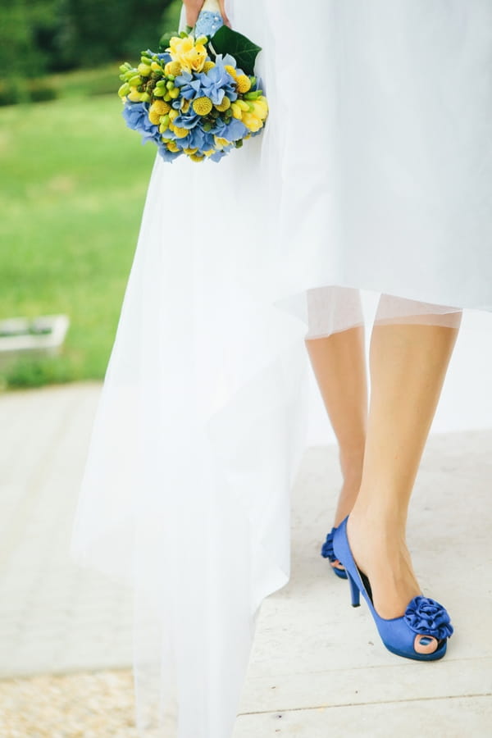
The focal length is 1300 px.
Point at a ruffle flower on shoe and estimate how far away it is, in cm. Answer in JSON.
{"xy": [428, 617], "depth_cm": 158.3}
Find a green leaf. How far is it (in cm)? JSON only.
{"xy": [235, 47], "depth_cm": 164.3}
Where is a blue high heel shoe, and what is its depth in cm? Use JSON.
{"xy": [405, 624], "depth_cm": 159.5}
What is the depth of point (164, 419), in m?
1.879
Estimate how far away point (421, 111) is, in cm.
152.7
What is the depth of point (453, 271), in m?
1.535
